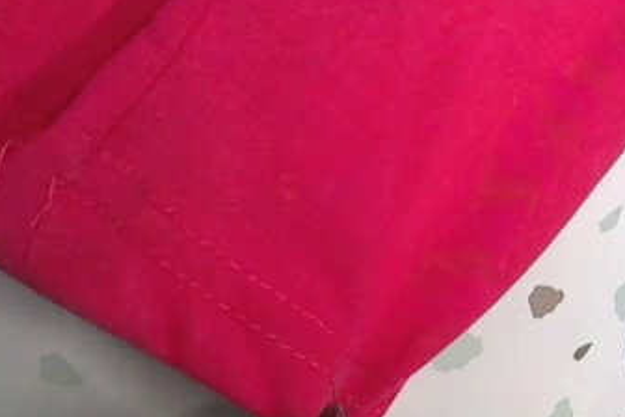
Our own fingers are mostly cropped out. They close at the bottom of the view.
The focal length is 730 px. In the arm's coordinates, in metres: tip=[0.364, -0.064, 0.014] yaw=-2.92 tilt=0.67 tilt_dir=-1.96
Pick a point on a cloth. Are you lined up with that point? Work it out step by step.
Cloth: at (266, 101)
Spot straight below the gripper: (298, 404)
Offset right in the picture ≈ -0.006 m
Offset up in the picture ≈ 0.062 m
Picture right, in the arm's axes = (cos(yaw), sin(yaw)) = (cos(-2.92), sin(-2.92)) = (-0.976, -0.220)
Picture up, in the arm's axes = (-sin(yaw), cos(yaw)) = (0.220, -0.976)
Move = offset right × picture right + offset up × picture up = -0.006 × (-0.976, -0.220) + 0.062 × (0.220, -0.976) = (0.019, -0.059) m
Goal = tip + move = (0.364, -0.064) + (0.019, -0.059) = (0.383, -0.123) m
Distance to move = √(0.019² + (-0.059)²) = 0.062 m
Lined up (within 0.02 m)? 0.062 ≥ 0.02, so no
